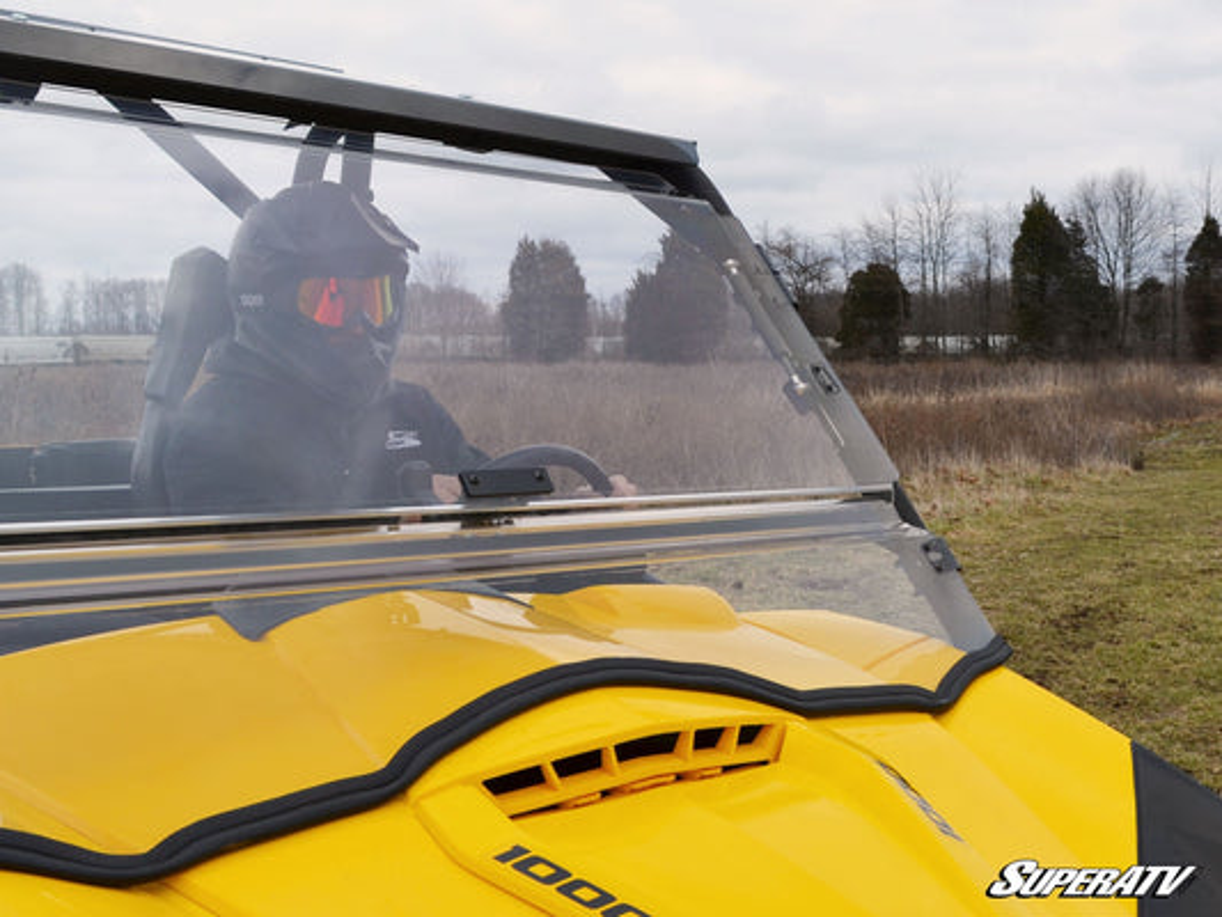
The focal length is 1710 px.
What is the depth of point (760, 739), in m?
2.147
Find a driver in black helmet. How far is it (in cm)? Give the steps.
Pixel: (312, 372)
Opposite edges: (299, 510), (329, 184)
Size in pixels = sqrt((329 - 299)^2 + (510 - 184)^2) = 327 px
True size: about 46.0 cm
Distance from the camera = focal length * true size / size in pixels = 1710 * 46.0 / 327 = 240.6 cm
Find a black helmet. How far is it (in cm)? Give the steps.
Pixel: (322, 290)
Opposite edges: (294, 186), (354, 406)
Size in pixels = sqrt((354 - 294)^2 + (406 - 186)^2) = 228 px
True size: about 32.4 cm
Distance from the camera = focal length * true size / size in pixels = 1710 * 32.4 / 228 = 243.0 cm
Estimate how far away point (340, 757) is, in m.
1.980
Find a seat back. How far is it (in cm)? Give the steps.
Pixel: (177, 363)
Opposite edges: (138, 505), (209, 248)
Size in pixels = sqrt((209 - 138)^2 + (505 - 248)^2) = 267 px
True size: about 36.8 cm
Distance from the camera = focal length * true size / size in pixels = 1710 * 36.8 / 267 = 235.7 cm
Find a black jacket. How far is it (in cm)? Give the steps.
Pixel: (303, 445)
Opposite edges: (168, 441), (487, 457)
Size in pixels = sqrt((487 - 168)^2 + (457 - 441)^2) = 319 px
True size: about 44.0 cm
Distance from the camera = focal length * true size / size in pixels = 1710 * 44.0 / 319 = 235.9 cm
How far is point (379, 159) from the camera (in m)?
2.495
